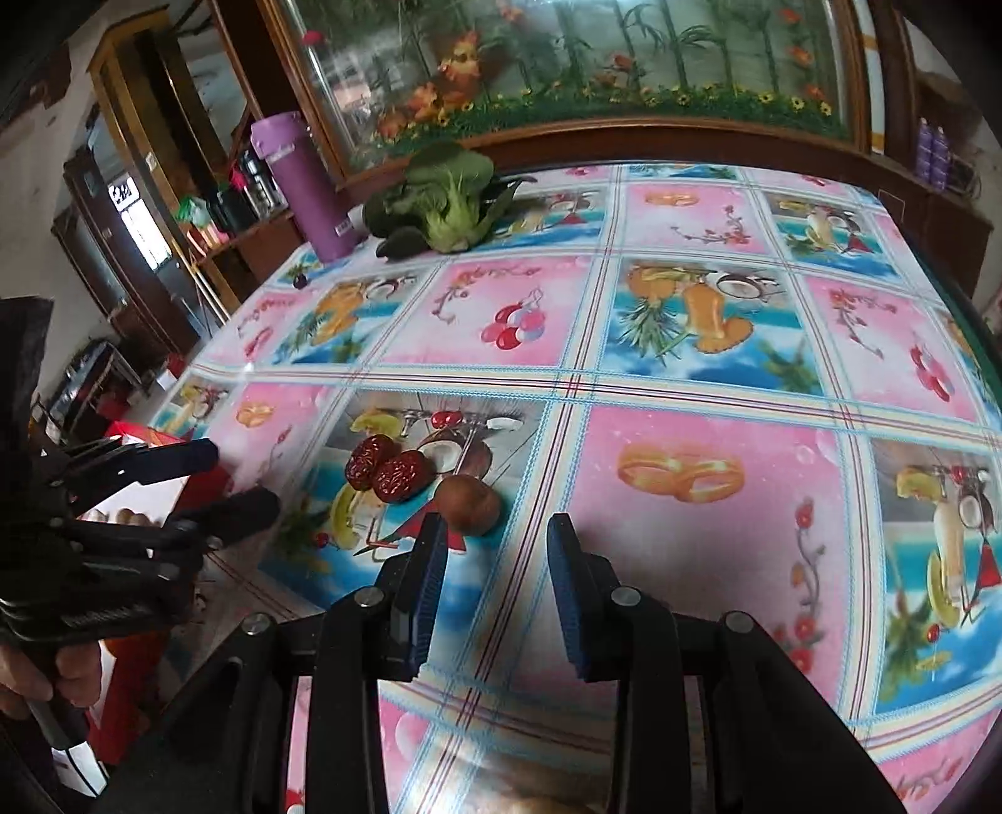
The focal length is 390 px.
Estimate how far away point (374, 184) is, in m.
1.140
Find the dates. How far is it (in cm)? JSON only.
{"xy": [370, 455], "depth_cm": 18.1}
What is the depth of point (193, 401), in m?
0.315
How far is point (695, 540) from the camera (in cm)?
12.7
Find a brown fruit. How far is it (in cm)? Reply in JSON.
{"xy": [468, 504], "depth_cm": 14.5}
